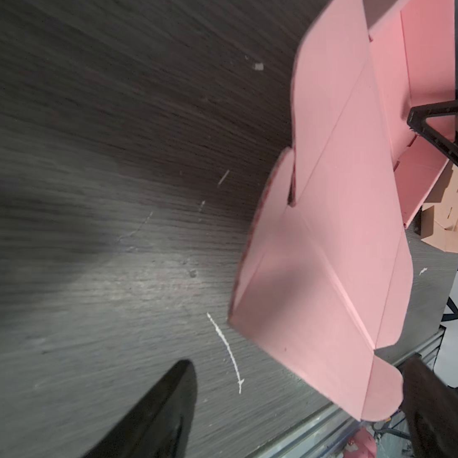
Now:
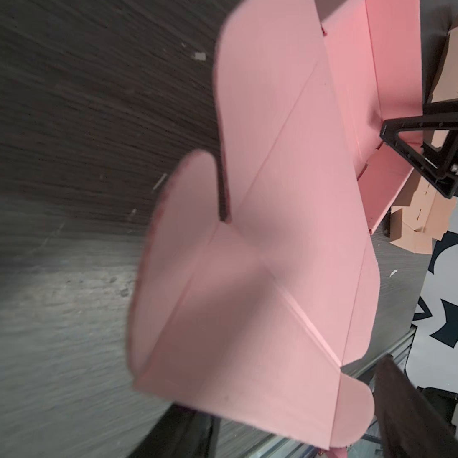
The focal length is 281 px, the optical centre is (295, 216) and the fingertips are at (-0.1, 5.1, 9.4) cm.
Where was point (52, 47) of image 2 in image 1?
[151, 66]
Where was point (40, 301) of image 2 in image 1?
[133, 276]
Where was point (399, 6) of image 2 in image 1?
[435, 9]
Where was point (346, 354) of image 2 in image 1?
[379, 338]
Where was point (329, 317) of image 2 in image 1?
[365, 300]
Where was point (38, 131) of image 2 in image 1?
[138, 135]
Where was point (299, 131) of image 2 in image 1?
[351, 132]
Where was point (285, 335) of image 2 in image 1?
[330, 308]
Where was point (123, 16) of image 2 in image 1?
[202, 36]
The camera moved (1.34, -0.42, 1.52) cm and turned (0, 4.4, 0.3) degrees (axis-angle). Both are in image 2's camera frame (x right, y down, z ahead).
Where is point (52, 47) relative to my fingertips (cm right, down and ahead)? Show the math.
In image 1: (151, 66)
Lens distortion: small
With the camera's turn undone = (151, 66) rotated by (0, -4.4, -0.3) degrees = (122, 60)
Parallax in x = 122 - 52 = 70 px
Pixels from centre = 122 - 295 = -173 px
Depth = (focal length * move right - pixels from centre * move ahead) / parallax = (281 * 1.34 - (-173) * 1.52) / 70 = (376.54 - (-262.96)) / 70 = 639.5 / 70 = 9.1 cm
Right of the camera: about -8.0 cm
Down from the camera: about -5.2 cm
From the fingertips = (right, down, depth) - fingertips = (-8.0, -5.2, 9.1) - (-0.1, 5.1, 9.4) = (-7.9, -10.3, -0.3) cm
Between the fingers? no
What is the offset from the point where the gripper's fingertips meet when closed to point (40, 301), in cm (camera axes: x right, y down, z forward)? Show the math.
In image 1: (133, 276)
Lens distortion: small
With the camera's turn undone = (133, 276) rotated by (0, -4.4, -0.3) degrees = (103, 280)
Parallax in x = 103 - 40 = 63 px
Pixels from centre = 103 - 295 = -192 px
Depth = (focal length * move right - pixels from centre * move ahead) / parallax = (281 * 1.34 - (-192) * 1.52) / 63 = (376.54 - (-291.84)) / 63 = 668.38 / 63 = 10.6 cm
Right of the camera: about -9.7 cm
Down from the camera: about 3.0 cm
From the fingertips = (right, down, depth) - fingertips = (-9.7, 3.0, 10.6) - (-0.1, 5.1, 9.4) = (-9.6, -2.1, 1.2) cm
Between the fingers? no
